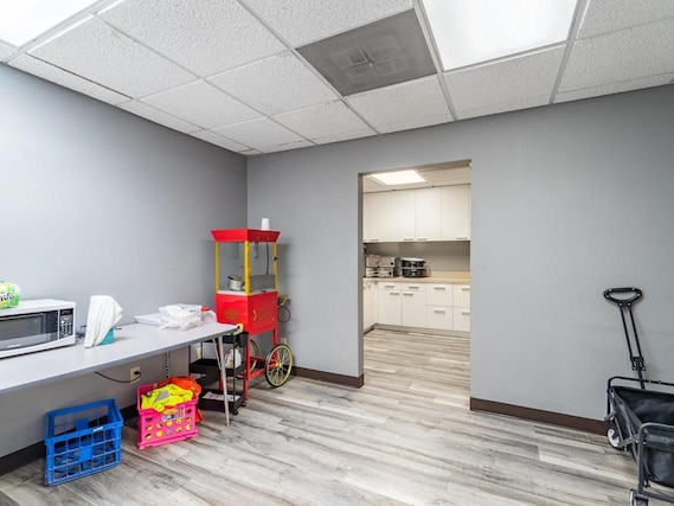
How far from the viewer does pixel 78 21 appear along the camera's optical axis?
1641 millimetres

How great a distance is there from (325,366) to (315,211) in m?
1.70

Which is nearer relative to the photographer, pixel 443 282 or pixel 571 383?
pixel 571 383

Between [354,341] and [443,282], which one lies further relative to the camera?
[443,282]

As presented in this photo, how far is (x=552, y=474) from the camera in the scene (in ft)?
6.59

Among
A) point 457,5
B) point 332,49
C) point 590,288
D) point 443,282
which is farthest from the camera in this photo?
point 443,282

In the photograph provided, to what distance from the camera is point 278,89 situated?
2.30m

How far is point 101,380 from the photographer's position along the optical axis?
2.51 m

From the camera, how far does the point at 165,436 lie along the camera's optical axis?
7.76 ft

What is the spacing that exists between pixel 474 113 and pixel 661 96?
4.02 feet

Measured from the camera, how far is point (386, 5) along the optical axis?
1.52 meters

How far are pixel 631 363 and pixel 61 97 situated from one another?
4.46 meters

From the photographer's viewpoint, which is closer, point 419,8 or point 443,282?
point 419,8

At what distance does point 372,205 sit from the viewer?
20.0 ft

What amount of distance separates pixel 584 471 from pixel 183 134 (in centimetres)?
414

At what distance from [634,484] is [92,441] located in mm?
3341

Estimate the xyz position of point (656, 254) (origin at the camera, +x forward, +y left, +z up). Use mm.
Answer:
(2306, -2291, -9)

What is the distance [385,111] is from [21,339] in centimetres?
287

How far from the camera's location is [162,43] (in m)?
1.80

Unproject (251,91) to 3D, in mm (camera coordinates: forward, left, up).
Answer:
(2336, 614, 1160)

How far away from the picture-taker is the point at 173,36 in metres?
1.74

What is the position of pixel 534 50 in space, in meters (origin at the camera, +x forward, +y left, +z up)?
(1.86, -1.14, 1.17)

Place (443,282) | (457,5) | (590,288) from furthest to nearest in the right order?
1. (443,282)
2. (590,288)
3. (457,5)
